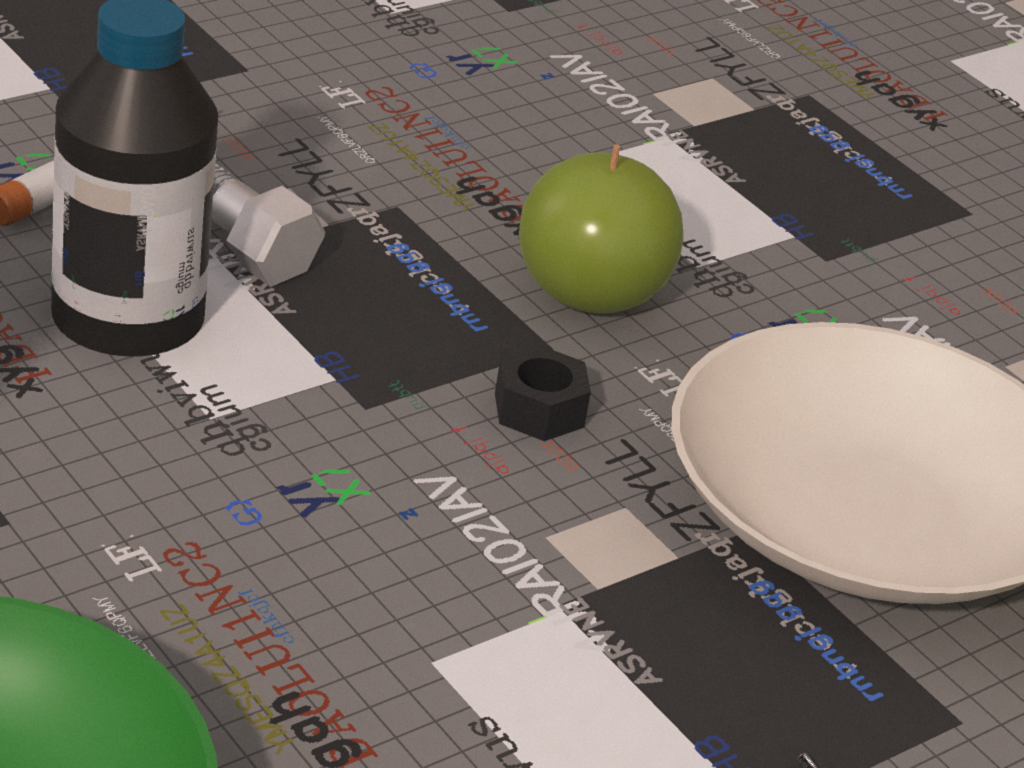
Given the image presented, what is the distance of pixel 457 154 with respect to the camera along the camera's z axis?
3.461 feet

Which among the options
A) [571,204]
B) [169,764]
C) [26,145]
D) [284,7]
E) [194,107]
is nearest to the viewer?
[169,764]

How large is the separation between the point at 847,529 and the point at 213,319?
253 millimetres

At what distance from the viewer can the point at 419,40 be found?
3.710ft

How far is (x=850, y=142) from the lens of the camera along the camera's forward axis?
110.7cm

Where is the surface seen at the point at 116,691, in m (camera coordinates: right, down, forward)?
(-0.119, 0.092, 0.737)

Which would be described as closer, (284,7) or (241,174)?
(241,174)

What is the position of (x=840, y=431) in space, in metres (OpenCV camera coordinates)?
(0.123, 0.018, 0.922)

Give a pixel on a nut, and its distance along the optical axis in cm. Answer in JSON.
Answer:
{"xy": [542, 393], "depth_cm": 89.6}

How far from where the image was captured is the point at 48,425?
872 mm

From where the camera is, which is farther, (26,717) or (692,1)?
(692,1)

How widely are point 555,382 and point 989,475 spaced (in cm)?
16.4

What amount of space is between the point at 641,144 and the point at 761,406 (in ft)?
0.671

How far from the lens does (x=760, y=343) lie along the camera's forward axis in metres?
0.920

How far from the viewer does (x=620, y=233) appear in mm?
933

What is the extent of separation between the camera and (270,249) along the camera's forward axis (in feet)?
3.092

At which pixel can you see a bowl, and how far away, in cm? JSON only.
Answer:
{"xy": [861, 459], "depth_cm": 91.1}

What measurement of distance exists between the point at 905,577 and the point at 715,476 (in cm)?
7.6

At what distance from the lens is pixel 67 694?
29.22 inches
